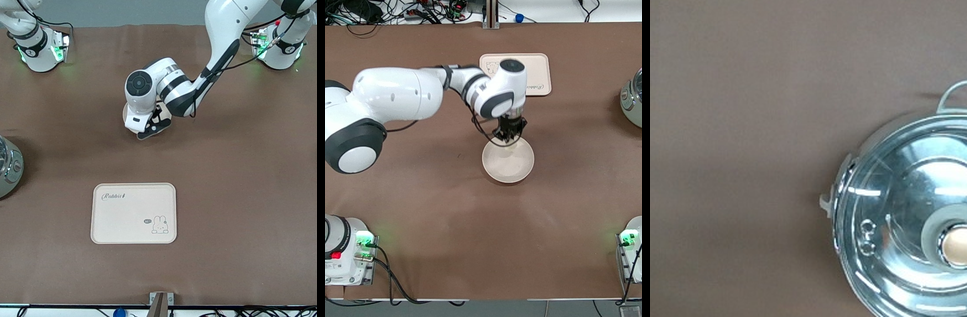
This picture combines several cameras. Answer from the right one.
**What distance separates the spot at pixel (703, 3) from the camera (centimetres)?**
About 62.9 centimetres.

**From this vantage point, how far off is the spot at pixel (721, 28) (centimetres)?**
About 62.9 centimetres.

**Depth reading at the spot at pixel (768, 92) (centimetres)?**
About 62.8 centimetres.

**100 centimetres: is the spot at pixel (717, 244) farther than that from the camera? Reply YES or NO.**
NO.

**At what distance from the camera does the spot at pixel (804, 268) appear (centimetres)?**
About 64.3 centimetres.

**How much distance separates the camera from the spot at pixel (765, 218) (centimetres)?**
About 64.4 centimetres.

